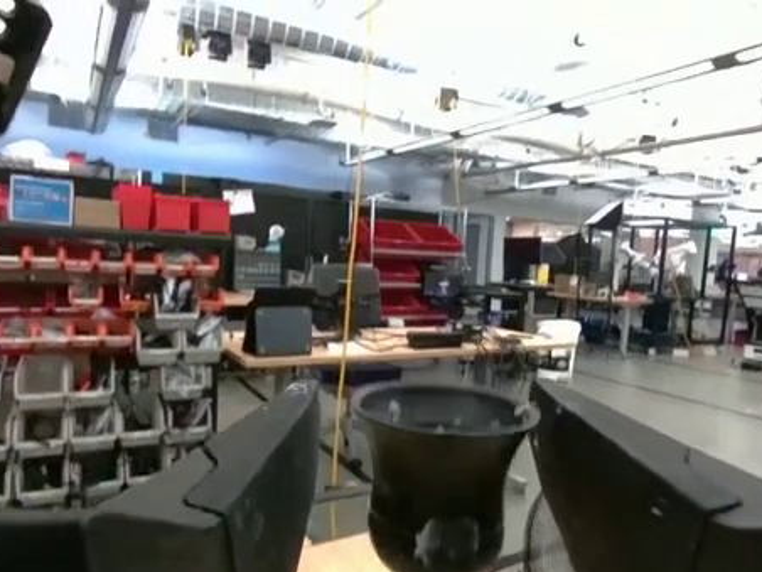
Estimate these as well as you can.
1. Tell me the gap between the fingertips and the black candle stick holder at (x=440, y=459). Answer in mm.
roughly 13 millimetres
